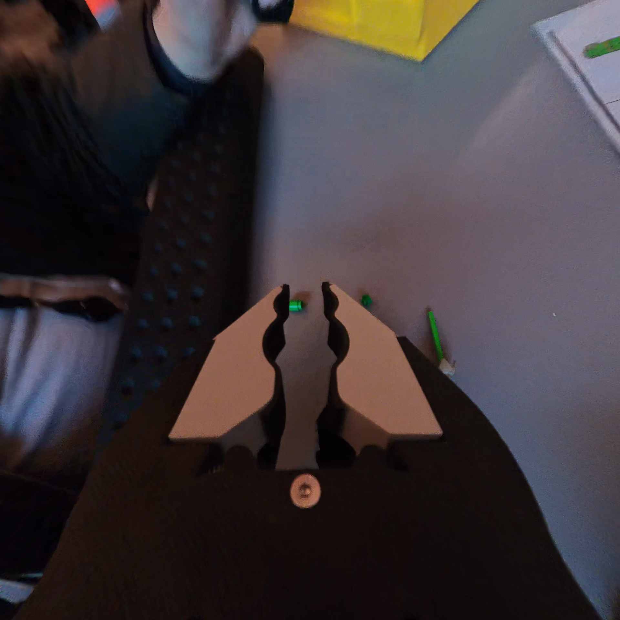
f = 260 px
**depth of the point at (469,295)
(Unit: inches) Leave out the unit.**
6.3

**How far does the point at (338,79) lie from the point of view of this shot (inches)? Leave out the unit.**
9.6

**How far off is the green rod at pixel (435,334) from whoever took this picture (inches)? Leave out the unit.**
6.1

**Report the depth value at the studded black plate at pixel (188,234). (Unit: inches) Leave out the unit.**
8.1

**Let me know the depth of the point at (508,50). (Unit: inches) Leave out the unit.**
8.0

